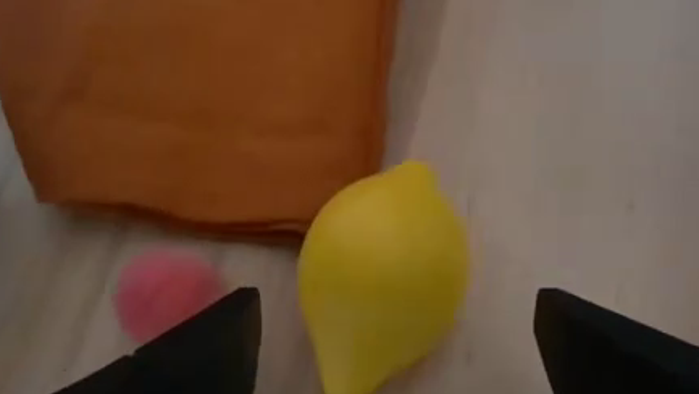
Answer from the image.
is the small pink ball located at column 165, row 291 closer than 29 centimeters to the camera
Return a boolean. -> True
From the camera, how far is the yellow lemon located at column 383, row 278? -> 11.8 centimeters
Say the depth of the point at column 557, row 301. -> 9.7 centimeters
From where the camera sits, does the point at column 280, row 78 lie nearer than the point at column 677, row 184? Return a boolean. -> False
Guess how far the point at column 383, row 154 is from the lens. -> 17.2 centimeters
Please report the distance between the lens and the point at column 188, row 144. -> 17.6 centimeters
